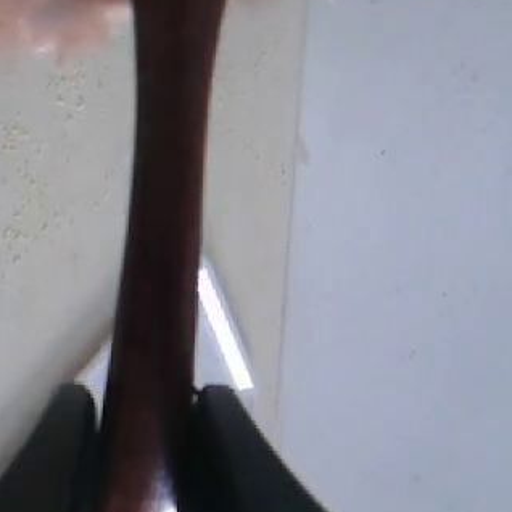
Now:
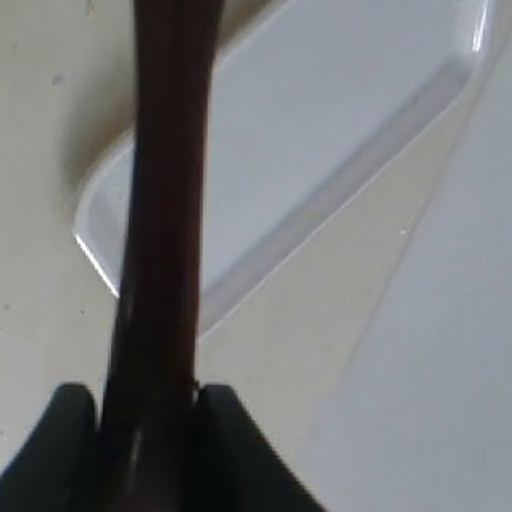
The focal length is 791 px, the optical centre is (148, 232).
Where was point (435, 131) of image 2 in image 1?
hidden
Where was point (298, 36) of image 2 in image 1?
hidden
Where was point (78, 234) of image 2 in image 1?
out of view
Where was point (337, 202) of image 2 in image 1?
out of view
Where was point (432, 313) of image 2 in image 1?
out of view
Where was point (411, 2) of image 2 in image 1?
hidden
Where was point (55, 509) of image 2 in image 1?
on the gripper
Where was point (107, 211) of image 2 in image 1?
out of view
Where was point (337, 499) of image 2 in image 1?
out of view
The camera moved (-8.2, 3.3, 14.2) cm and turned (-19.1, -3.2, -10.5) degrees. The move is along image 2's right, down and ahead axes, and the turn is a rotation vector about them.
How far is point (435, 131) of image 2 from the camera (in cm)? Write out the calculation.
Same point in image 1: hidden, so can't triangulate
Estimated depth ≈ 53.5 cm
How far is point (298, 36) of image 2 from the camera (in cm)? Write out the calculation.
Same point in image 1: hidden, so can't triangulate
Estimated depth ≈ 34.7 cm
